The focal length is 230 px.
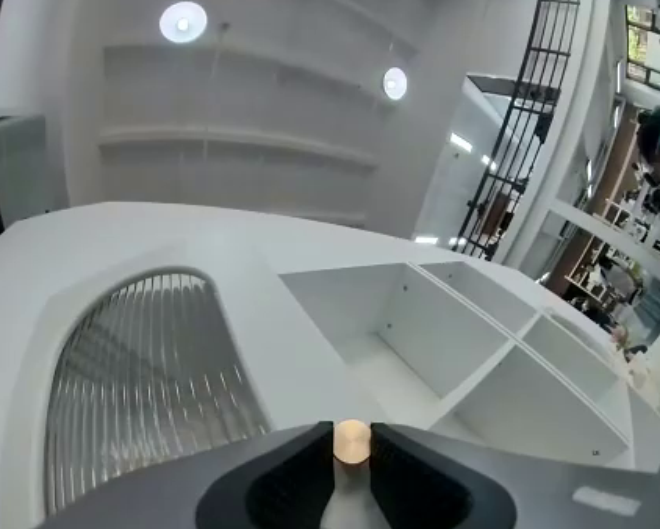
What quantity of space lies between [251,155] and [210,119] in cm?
89.0

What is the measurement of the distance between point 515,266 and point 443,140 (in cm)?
300.7

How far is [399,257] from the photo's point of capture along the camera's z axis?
1.34 metres

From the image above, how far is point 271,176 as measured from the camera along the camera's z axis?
14.103 ft

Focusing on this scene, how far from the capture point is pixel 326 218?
5241 mm

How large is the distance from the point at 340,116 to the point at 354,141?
58.3 centimetres

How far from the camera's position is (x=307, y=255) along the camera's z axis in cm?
105.2

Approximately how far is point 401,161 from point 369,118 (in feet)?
3.74

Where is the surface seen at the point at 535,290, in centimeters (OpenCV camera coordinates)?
(172.3, 14.5, 157.4)

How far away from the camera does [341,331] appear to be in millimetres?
562

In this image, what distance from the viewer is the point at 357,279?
50.6cm

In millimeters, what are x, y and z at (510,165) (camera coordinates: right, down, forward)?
(3174, -1945, 3558)

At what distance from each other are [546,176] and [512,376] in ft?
13.48

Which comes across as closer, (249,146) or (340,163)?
(249,146)

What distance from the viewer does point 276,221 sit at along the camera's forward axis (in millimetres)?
1471

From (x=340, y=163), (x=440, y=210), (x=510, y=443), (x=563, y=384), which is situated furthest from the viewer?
(x=440, y=210)

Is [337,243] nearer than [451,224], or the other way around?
[337,243]

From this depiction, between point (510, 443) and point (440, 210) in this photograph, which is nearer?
point (510, 443)

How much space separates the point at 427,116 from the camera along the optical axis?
14.799 ft

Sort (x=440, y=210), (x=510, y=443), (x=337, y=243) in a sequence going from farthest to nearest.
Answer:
(x=440, y=210) > (x=337, y=243) > (x=510, y=443)

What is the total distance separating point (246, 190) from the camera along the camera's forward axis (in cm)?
418.7

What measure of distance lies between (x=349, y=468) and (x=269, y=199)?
185.75 inches

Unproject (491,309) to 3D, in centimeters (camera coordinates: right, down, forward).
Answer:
(50.0, 12.2, 62.5)
